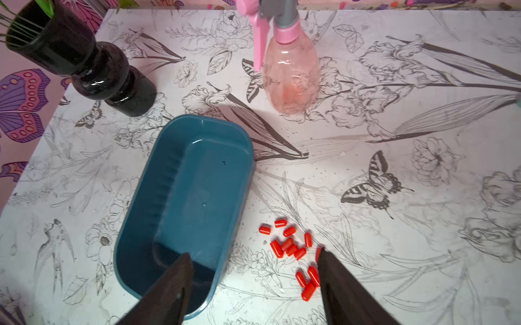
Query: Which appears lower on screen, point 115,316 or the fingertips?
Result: point 115,316
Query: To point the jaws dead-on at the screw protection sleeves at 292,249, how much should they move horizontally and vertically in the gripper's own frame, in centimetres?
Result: 5.0 cm right, then 13.5 cm down
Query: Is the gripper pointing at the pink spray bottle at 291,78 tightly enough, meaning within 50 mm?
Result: no
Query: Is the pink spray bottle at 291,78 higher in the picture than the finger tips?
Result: yes
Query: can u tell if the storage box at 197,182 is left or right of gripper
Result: left
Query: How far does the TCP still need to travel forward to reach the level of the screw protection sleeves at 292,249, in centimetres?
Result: 11.7 cm
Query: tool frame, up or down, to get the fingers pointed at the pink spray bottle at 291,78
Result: up
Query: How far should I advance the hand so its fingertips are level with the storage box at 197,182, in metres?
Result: 0.214 m
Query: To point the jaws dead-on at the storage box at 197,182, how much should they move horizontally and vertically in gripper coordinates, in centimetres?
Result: 10.7 cm left, then 9.4 cm down
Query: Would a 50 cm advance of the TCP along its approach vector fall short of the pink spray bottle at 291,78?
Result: no
